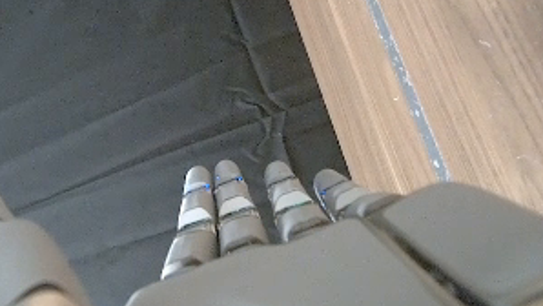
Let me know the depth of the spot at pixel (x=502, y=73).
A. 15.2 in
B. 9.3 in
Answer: B
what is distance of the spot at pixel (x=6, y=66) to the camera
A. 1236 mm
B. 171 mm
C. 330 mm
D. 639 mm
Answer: D
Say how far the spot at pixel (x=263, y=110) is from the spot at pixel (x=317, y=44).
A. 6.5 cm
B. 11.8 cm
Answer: B
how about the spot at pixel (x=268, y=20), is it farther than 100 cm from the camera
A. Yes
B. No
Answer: B
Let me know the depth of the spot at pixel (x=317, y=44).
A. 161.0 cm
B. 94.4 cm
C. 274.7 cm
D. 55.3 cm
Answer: D
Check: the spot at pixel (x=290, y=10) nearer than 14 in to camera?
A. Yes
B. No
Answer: B
